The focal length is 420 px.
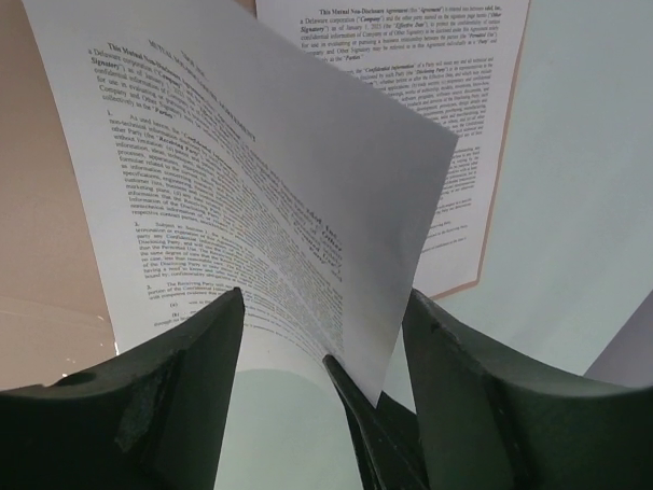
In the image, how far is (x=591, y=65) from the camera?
1.190 ft

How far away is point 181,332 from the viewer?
10.2 centimetres

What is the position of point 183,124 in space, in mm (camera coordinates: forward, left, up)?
(236, 80, 68)

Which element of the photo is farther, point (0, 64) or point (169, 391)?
point (0, 64)

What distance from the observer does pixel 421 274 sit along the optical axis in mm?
388

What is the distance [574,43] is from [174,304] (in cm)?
37.7

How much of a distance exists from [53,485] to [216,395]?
0.060m

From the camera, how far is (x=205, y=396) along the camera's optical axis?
0.100 m

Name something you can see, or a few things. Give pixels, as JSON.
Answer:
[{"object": "raised sheet", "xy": [256, 190]}]

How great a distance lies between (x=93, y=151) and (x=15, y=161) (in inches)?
1.44

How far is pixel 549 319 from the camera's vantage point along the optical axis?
531 mm

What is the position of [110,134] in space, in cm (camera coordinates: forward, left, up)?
(22.8, 11.8, 6.1)

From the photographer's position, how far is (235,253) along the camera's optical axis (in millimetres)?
278

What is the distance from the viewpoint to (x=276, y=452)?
41.5cm

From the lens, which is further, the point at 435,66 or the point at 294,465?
the point at 294,465

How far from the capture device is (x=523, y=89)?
0.341 m

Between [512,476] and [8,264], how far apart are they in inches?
10.63

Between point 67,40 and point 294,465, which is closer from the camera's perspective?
point 67,40
